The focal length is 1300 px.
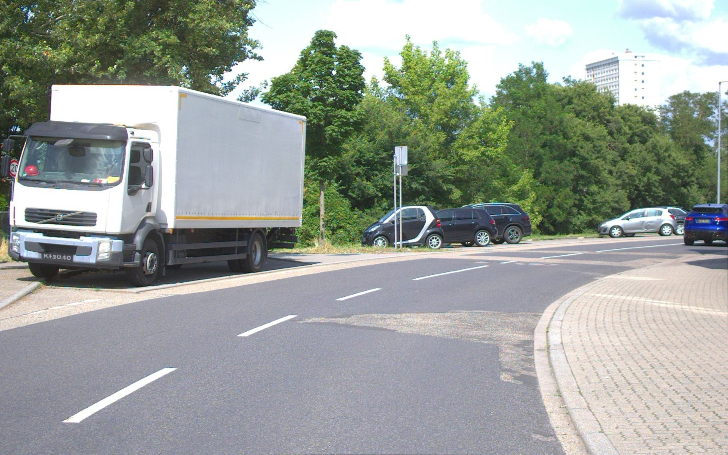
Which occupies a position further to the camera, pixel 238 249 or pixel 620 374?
pixel 238 249

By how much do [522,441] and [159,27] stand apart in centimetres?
2330

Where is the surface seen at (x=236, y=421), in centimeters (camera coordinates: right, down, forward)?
(-89, 140, 926)

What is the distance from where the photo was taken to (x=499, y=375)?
40.1ft

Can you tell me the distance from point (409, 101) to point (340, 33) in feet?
91.8

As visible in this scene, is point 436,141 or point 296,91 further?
point 436,141

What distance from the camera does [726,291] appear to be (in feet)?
78.3

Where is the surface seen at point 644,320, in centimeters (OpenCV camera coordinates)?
(401, 137, 1839)

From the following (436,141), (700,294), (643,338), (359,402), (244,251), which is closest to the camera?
(359,402)

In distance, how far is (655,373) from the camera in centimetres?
1250

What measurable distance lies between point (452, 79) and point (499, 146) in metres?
4.25

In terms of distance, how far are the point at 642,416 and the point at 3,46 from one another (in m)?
17.5

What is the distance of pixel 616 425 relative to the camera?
9557 millimetres

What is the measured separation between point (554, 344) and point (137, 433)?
773cm

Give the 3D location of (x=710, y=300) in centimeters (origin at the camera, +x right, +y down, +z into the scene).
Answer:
(585, 128, 2177)

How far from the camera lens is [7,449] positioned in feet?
26.3

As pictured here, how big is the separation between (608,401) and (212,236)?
1669 cm

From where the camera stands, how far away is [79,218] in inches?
861

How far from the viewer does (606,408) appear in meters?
10.4

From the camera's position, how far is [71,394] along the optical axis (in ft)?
34.0

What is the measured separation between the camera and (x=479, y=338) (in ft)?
51.4

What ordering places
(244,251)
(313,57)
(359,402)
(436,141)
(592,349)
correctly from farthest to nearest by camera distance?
1. (436,141)
2. (313,57)
3. (244,251)
4. (592,349)
5. (359,402)

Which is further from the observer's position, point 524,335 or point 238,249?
point 238,249
